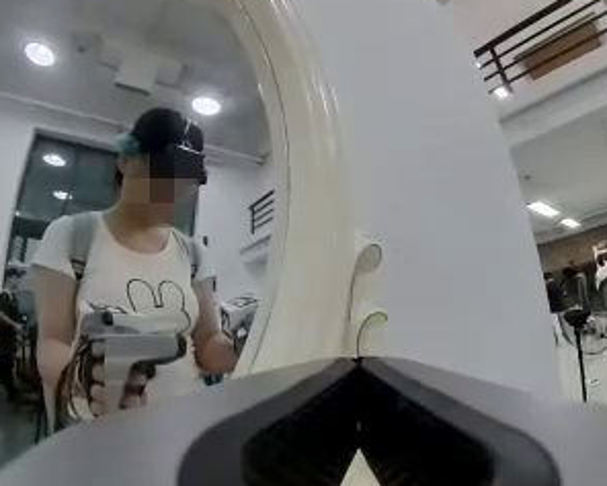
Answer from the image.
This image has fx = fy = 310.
the depth at the spot at [523, 62]? I need it in m. Reply in plain English.
It's about 2.42 m away.

Taking 3.8 m as the threshold, is the spot at [538, 142] beyond it from the camera?
Nope.

Tell me how far into the scene the spot at [476, 15] sits, measured from the camera. I need it in m. Reply in plain English.
Roughly 3.19 m.

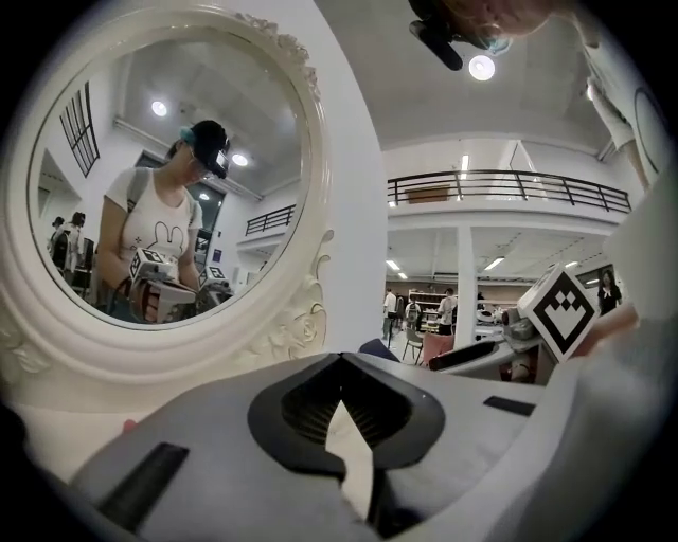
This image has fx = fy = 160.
the depth at the spot at [221, 369]? I need it in m. Reply in plain English.
It's about 0.17 m away.

Taking 5 m as the threshold, is the spot at [462, 305] beyond it from the camera?
Nope.

Tell me how far into the scene the spot at [358, 299] sits, measured from the camera. I need it in m. Reply in plain English.
Roughly 0.63 m.

